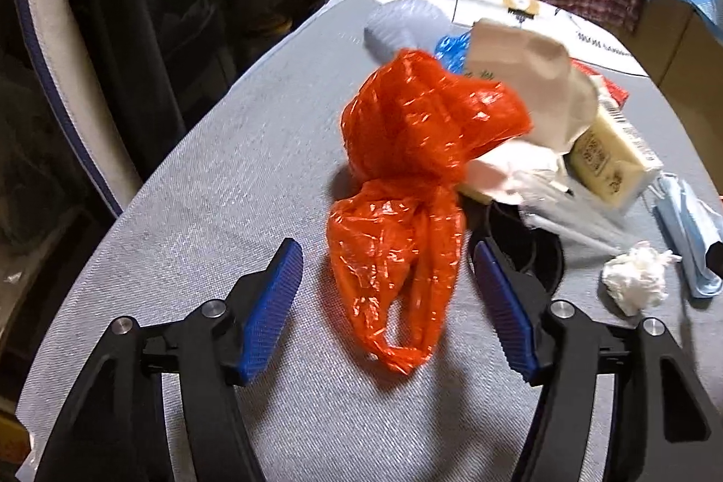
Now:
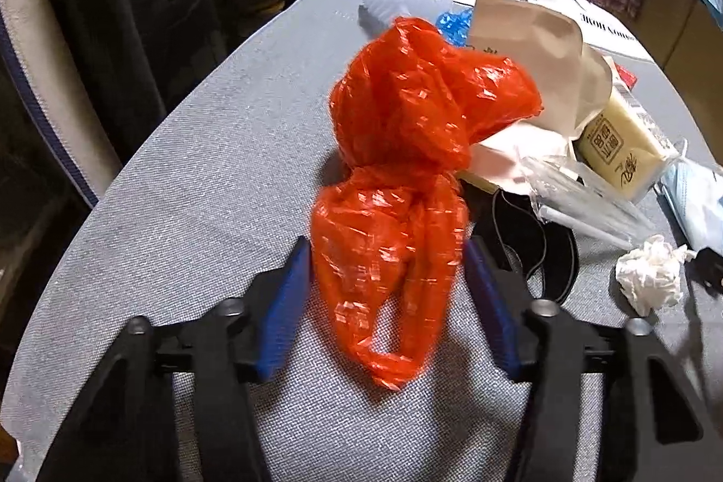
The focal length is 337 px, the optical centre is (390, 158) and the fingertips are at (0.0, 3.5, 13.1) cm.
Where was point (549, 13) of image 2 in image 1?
[540, 38]
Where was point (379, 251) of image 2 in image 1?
[389, 253]
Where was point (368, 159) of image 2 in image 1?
[377, 174]
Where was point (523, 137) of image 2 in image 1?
[516, 153]
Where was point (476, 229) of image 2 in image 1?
[476, 235]
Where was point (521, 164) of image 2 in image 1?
[513, 178]
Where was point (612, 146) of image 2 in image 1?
[600, 159]
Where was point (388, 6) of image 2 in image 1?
[391, 30]
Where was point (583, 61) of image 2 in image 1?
[572, 81]
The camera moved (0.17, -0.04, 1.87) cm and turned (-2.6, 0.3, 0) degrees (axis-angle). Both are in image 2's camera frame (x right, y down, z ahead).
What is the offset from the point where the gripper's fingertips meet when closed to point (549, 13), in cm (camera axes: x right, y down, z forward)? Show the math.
Same point in image 1: (540, 38)
Lens distortion: too large to triangulate
Estimated depth ≈ 17.1 cm
Right of the camera ≈ 9.5 cm
Down from the camera ≈ -8.6 cm
Offset = (right, down, depth) − fingertips = (9.5, -8.6, 17.1) − (0.0, 3.5, 13.1) = (9.5, -12.1, 4.0) cm
Between the fingers? no
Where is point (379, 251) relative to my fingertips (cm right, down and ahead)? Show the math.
Same point in image 1: (389, 253)
Lens distortion: small
Corrected for the turn = (389, 253) rotated by (2.6, -0.3, 0) degrees = (387, 237)
Shift in y = 237 − 251 = -14 px
Pixels from centre = 237 − 158 = 79 px
Depth = (focal length × move down − pixels from centre × move ahead) ÷ shift = (337 × (-0.04) − 79 × 1.87) ÷ (-14) = (-13.48 − 147.73) ÷ (-14) = -161.21 ÷ (-14) = 11.5 cm
Right of the camera = (x − centre x) × depth ÷ focal length = (379 − 390) × 11.5 ÷ 337 = -0.4 cm
Down from the camera = (y − centre y) × depth ÷ focal length = (251 − 158) × 11.5 ÷ 337 = 3.2 cm
Offset = (right, down, depth) − fingertips = (-0.4, 3.2, 11.5) − (0.0, 3.5, 13.1) = (-0.4, -0.3, -1.6) cm
Between the fingers? yes
